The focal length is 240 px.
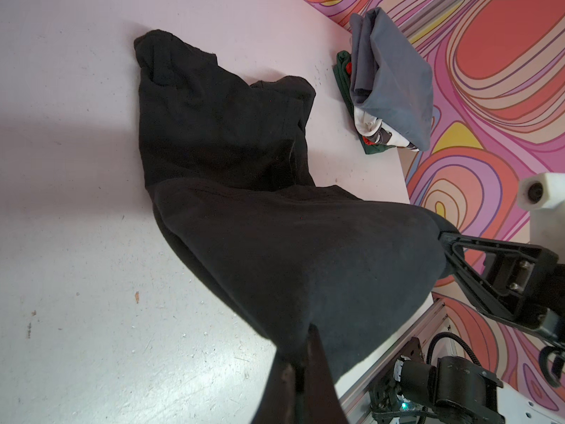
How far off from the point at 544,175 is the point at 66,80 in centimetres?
46.8

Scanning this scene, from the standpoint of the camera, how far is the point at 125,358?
0.707 feet

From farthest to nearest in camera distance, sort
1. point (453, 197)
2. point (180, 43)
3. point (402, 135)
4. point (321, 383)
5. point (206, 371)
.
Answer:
1. point (453, 197)
2. point (402, 135)
3. point (180, 43)
4. point (206, 371)
5. point (321, 383)

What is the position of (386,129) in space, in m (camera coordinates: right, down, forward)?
(0.220, -0.163, 0.488)

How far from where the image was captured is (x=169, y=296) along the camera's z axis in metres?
0.245

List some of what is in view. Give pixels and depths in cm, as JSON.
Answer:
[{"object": "white t-shirt", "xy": [365, 124], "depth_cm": 48.0}, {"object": "dark green t-shirt", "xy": [342, 73], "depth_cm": 51.0}]

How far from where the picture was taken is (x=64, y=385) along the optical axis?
191 millimetres

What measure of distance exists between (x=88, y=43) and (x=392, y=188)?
0.601m

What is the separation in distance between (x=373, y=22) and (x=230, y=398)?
2.103ft

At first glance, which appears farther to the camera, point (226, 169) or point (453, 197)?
point (453, 197)

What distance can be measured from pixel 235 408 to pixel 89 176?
265mm

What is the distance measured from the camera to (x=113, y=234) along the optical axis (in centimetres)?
22.7

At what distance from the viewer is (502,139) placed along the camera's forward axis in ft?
1.756

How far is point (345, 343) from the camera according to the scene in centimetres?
11.4

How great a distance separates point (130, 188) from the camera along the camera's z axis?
241mm

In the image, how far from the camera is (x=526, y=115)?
1.650 ft

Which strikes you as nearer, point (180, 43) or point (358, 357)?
point (358, 357)

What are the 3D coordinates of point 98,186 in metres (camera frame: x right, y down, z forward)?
(-0.170, -0.022, 0.226)
